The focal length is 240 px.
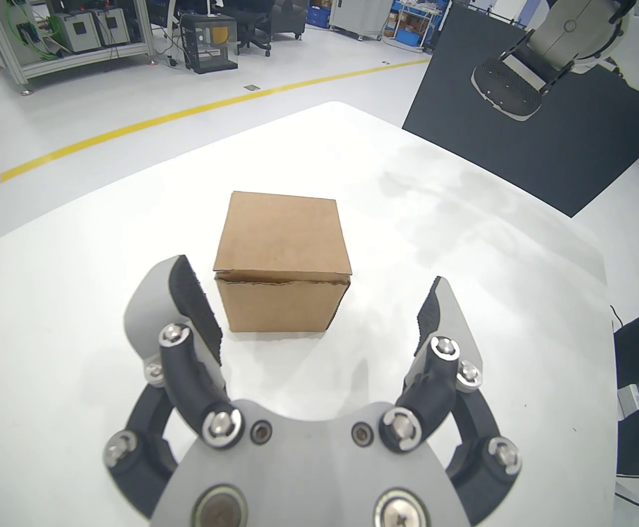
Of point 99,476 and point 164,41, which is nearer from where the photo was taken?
point 99,476

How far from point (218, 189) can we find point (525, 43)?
1.103 feet

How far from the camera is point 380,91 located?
2.77 m

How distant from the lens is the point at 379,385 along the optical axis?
18.9 cm

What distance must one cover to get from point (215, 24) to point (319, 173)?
9.639 ft

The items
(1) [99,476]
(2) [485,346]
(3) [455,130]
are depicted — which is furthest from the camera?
(3) [455,130]

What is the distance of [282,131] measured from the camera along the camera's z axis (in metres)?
0.41

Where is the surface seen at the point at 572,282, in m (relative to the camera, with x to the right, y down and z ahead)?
(0.356, 0.022, 0.301)

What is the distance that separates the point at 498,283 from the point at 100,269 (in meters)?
0.42

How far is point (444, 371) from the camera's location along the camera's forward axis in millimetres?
76

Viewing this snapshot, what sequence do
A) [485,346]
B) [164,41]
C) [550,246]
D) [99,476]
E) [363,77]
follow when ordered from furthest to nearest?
[363,77]
[164,41]
[550,246]
[485,346]
[99,476]

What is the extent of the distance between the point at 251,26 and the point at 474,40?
334.9cm

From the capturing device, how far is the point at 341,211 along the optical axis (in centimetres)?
30.9

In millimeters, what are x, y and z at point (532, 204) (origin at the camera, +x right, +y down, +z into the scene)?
(394, -111, 404)

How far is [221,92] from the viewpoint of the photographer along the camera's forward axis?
203.4 centimetres

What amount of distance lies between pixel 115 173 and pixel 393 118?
2.39m

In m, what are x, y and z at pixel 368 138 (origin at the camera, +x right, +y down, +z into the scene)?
(0.108, -0.242, 0.446)

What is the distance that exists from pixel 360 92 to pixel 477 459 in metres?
3.32

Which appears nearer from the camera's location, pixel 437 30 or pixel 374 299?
pixel 374 299

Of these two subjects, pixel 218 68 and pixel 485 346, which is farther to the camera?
pixel 218 68

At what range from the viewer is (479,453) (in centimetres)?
6.4

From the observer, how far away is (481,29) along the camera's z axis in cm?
67.8

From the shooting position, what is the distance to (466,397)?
0.256 ft
